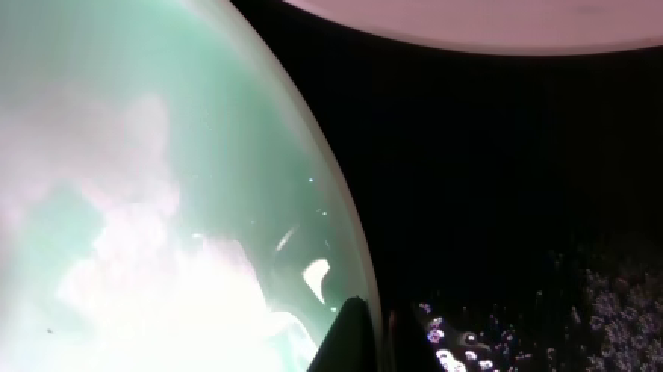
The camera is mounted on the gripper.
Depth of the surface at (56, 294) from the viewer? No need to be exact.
13 cm
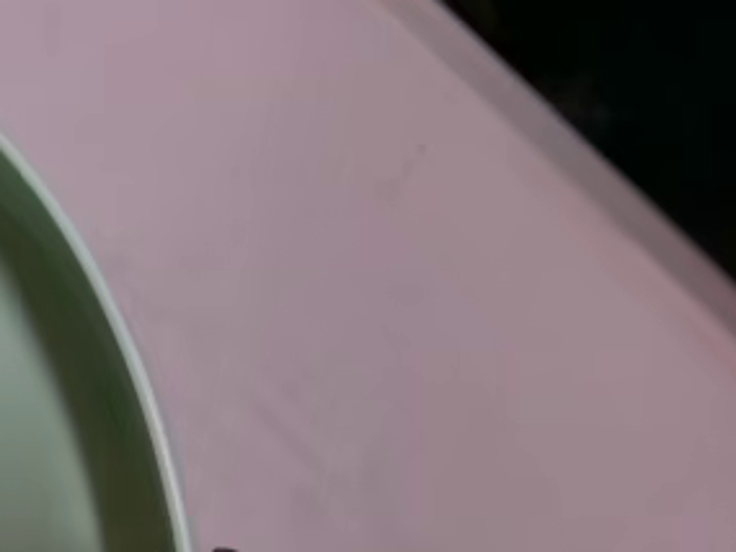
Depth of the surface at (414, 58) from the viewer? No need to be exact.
53 cm
